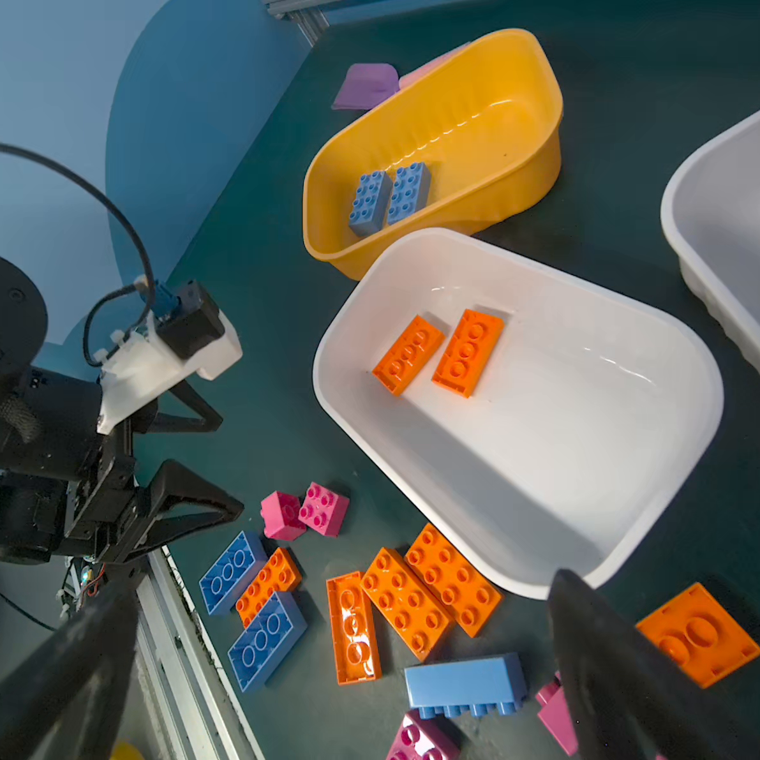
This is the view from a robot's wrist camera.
[request] Gripper yanks the blue rectangular brick at x=480, y=687 sideways, camera view: which way does it go, right or left?
[A] right
[B] left
[reply] [B]
[request] Moving your eyes upward from the bottom of the picture, which do you hit first: the blue rectangular brick at x=480, y=687 or the pink lego at x=280, y=506?
[A] the pink lego
[B] the blue rectangular brick
[reply] [B]
[request] If the gripper slid straight sideways into the pink lego at x=280, y=506, which side of the pink lego at x=280, y=506, as the camera sees it, would take the hit, left or right?
[A] right
[B] left
[reply] [A]
[request] In top-left-origin pixel coordinates, would checking whether the y of the small pink brick at x=420, y=743 exceeds the y of the pink lego at x=280, y=506 return true?
[A] no
[B] yes
[reply] [B]
[request] Which side of the gripper, from the camera's view, would a correct description put the small pink brick at x=420, y=743 on, right or left?
[A] left
[B] right
[reply] [B]
[request] Would a sideways shift to the camera's right take the gripper away from or toward the blue rectangular brick at x=480, y=687?
[A] away from
[B] toward
[reply] [B]
